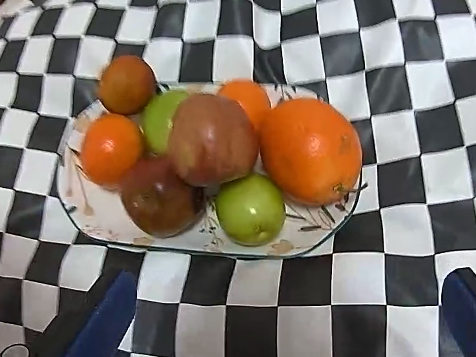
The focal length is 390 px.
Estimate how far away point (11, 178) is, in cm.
33.5
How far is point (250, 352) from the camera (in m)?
0.266
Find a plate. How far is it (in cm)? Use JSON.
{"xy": [94, 210], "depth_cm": 33.4}
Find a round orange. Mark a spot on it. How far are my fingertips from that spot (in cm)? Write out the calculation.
Where the fingertips would meet: at (285, 264), depth ≈ 12.9 cm
Round orange: at (309, 145), depth ≈ 28.8 cm
Forward = object depth − fingertip depth = 28.8 − 12.9 = 15.9 cm
Right of the fingertips ≈ 1.9 cm
Down from the fingertips ≈ -4.4 cm
Straight-line distance = √(forward² + right² + down²) = √(15.9² + 1.9² + (-4.4)²) = 16.6 cm
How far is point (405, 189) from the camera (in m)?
0.319
